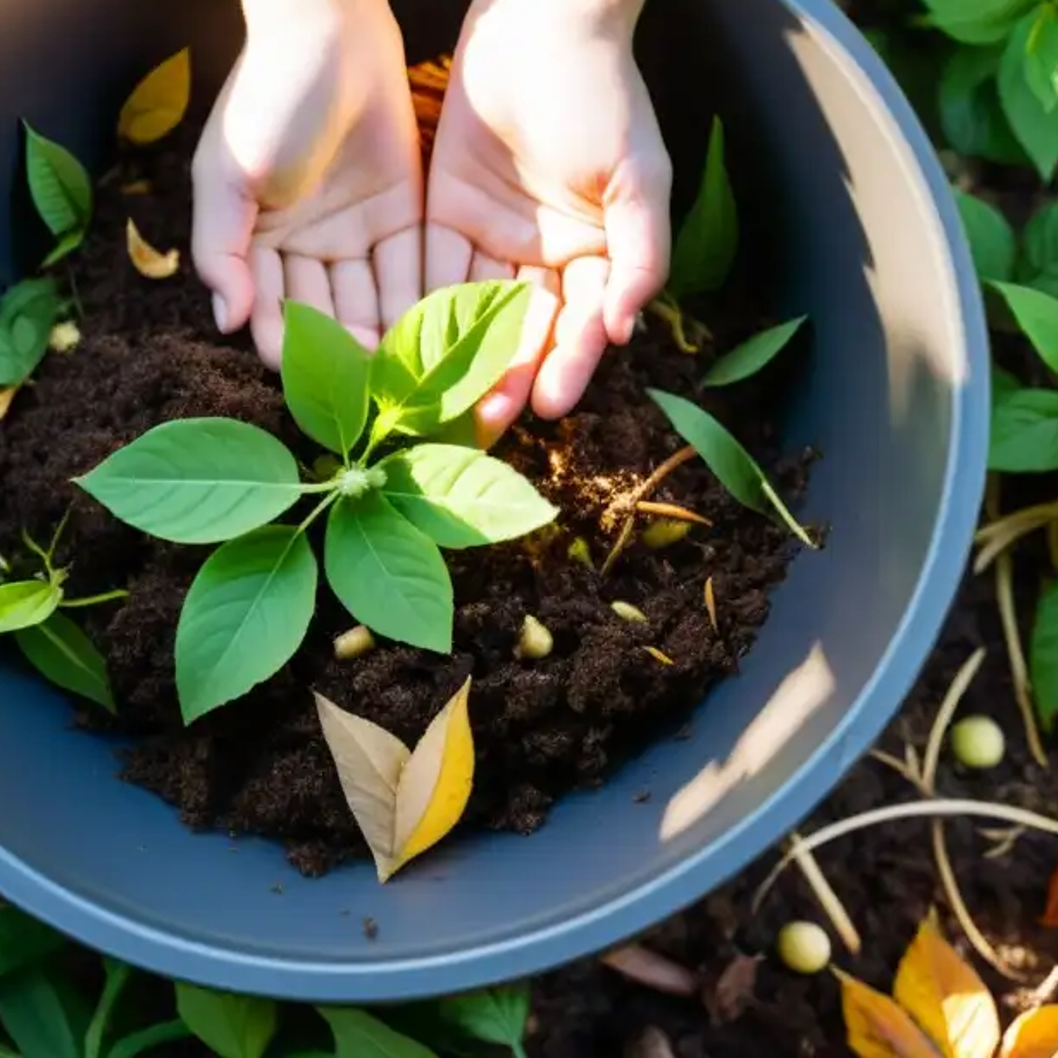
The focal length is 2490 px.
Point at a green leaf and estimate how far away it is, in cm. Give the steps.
Pixel: (197, 479)
Edge pixels: (76, 481), (298, 474)
Size in the image = √((298 − 76)² + (481 − 474)²) = 222 px
Real size ≈ 7.8 cm
Depth = focal length × real size ÷ size in the image = 2490 × 7.8 ÷ 222 = 87.5 cm
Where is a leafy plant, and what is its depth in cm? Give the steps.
Pixel: (352, 497)
Edge pixels: (176, 638), (526, 311)
Size in the image = √((526 − 176)² + (638 − 311)²) = 479 px
Real size ≈ 17.1 cm
Depth = focal length × real size ÷ size in the image = 2490 × 17.1 ÷ 479 = 88.9 cm
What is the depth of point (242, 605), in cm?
88.5
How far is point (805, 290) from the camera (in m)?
0.993
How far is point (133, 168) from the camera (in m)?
1.047
